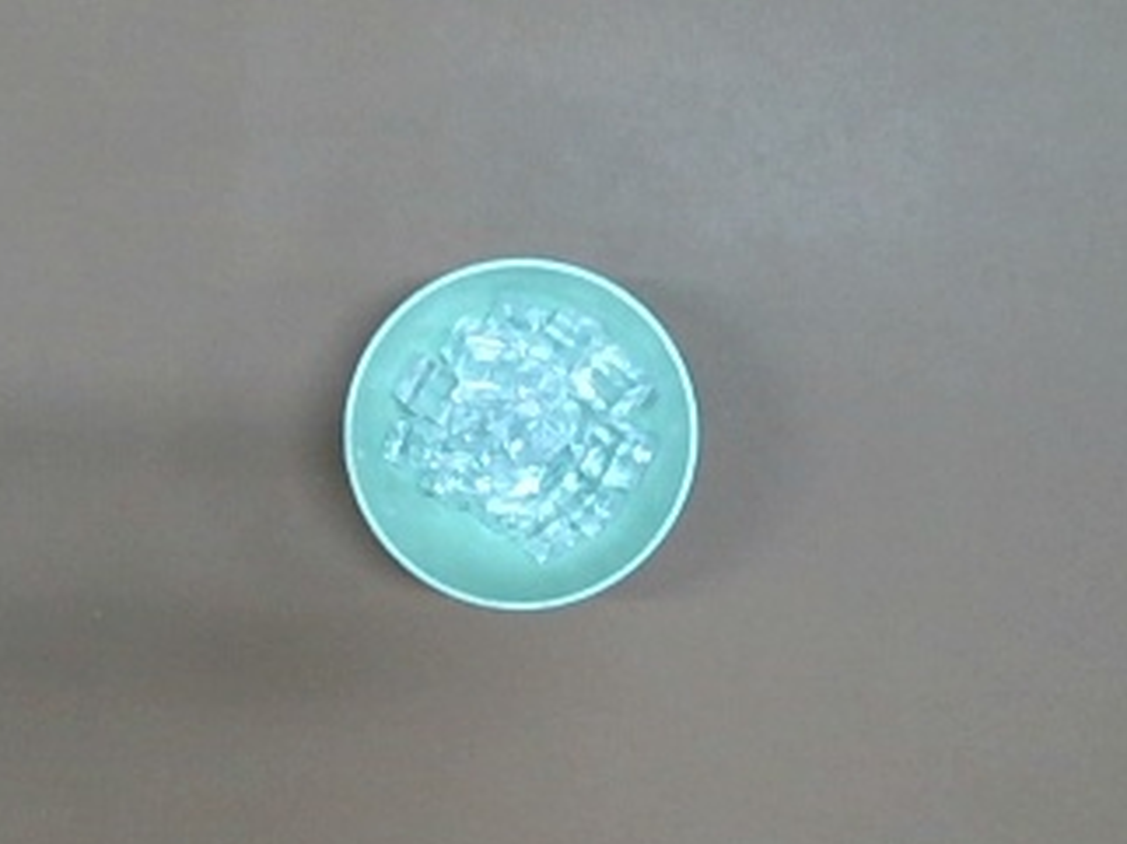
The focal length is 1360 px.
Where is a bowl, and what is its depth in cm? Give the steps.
Location: (435, 541)
Endpoints: (344, 434), (698, 434)
Apparent size = 698 - 344 = 354 px
Actual size ≈ 13.9 cm
Depth = focal length × actual size / apparent size = 1360 × 13.9 / 354 = 53.4 cm
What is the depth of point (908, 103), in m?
0.55
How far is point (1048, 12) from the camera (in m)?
0.54
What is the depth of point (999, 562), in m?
0.57
